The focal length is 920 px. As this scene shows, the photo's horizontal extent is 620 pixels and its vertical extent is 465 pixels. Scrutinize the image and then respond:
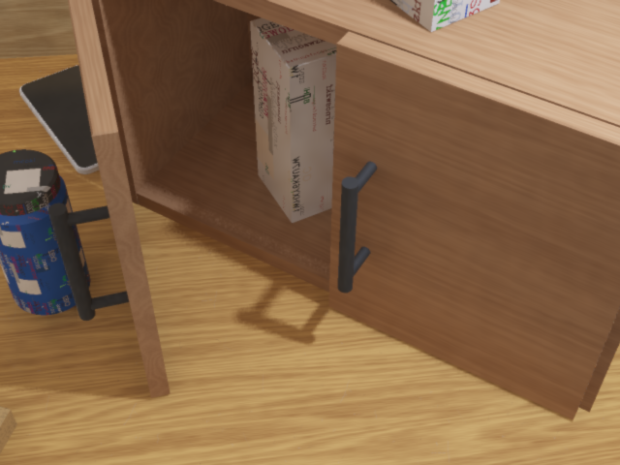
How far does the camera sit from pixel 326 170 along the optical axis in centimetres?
75.6

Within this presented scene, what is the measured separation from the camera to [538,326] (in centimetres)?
61.9

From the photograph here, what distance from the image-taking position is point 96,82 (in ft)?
1.706

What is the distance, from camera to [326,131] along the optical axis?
2.378ft

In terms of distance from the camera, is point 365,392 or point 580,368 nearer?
point 580,368

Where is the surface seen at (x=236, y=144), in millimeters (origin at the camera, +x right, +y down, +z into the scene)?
(-67, -81, 849)

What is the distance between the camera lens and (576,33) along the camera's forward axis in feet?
1.824

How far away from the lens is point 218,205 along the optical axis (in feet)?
2.611

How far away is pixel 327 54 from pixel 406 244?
0.502 ft

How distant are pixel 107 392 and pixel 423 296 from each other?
0.801 ft

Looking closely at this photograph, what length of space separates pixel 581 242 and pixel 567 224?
15mm

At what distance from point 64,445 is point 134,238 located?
0.626 ft

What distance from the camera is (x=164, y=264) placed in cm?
77.0

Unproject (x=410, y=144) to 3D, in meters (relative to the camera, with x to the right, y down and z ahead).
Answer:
(0.062, -0.055, 0.571)

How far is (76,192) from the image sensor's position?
82.7cm

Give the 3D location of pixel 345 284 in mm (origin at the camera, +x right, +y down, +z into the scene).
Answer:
(25, 36, 643)

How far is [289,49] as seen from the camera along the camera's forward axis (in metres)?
0.676

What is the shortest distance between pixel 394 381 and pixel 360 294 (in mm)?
71

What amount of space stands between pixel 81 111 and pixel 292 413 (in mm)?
387
